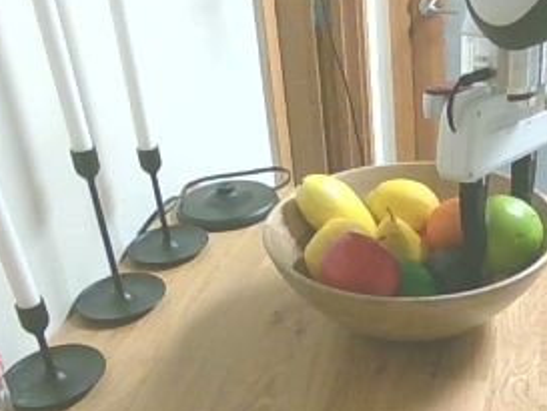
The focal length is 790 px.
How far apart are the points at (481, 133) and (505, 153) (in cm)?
5.7
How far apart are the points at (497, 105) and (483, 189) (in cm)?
8.1
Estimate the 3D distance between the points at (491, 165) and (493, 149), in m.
0.01
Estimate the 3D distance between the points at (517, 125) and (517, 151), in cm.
2.7
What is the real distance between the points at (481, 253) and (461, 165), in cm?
11.6
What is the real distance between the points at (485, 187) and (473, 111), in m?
0.09
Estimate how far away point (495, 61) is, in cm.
72.1
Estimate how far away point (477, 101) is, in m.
0.70
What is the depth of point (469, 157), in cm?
70.8
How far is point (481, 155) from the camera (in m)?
0.72
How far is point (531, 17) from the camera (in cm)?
58.5
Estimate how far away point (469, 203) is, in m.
0.77
